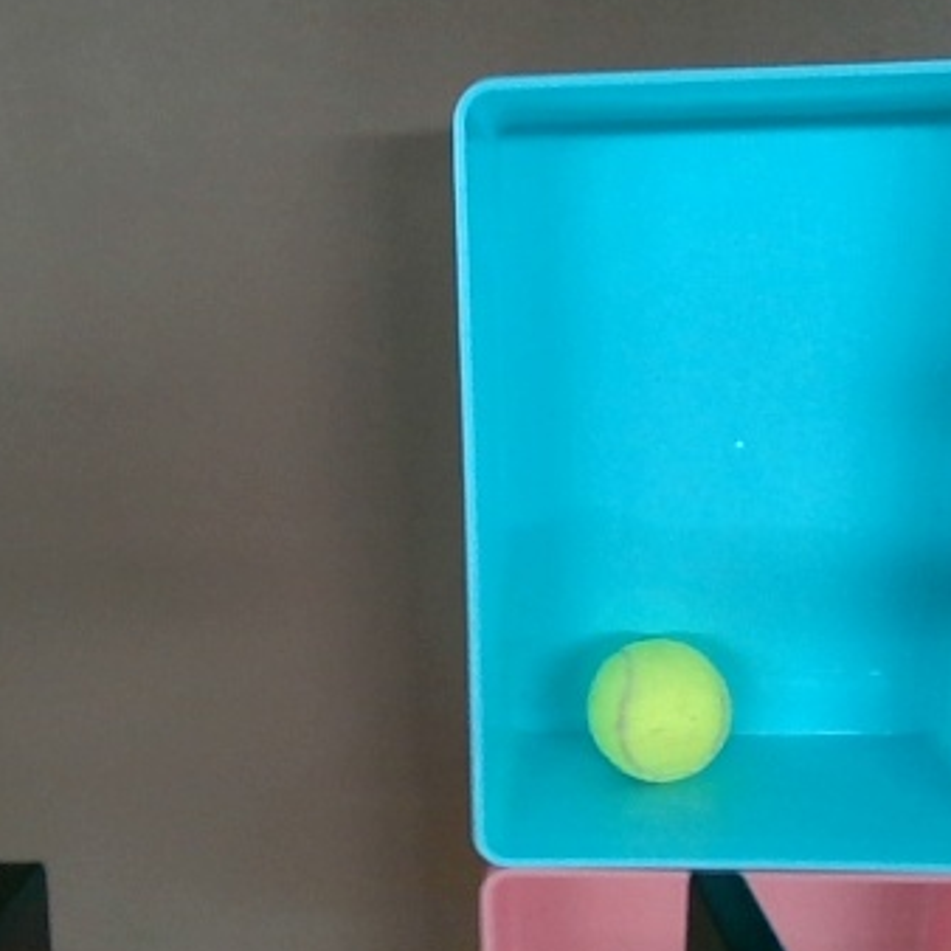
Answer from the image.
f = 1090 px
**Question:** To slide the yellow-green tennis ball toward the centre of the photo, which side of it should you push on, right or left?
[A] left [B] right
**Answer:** B

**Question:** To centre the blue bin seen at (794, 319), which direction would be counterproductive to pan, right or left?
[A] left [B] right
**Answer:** A

